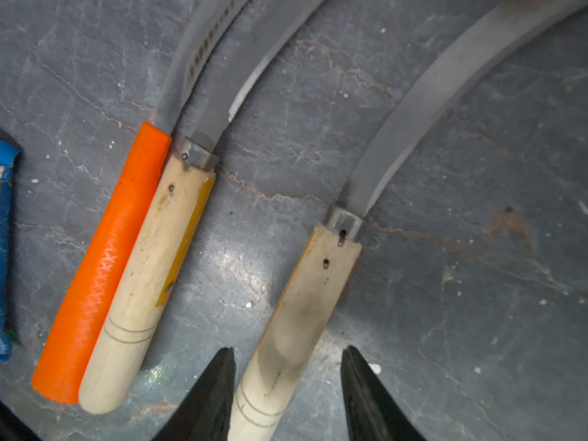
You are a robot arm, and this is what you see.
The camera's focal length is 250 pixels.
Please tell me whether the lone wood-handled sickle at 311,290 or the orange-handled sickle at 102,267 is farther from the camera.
The orange-handled sickle.
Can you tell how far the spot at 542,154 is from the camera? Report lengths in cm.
9.6 cm.
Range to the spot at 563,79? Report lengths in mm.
92 mm.
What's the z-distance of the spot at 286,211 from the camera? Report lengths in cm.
11.5 cm.
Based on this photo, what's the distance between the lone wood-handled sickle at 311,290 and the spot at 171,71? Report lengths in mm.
113 mm.
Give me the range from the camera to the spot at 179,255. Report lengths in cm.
11.3 cm.
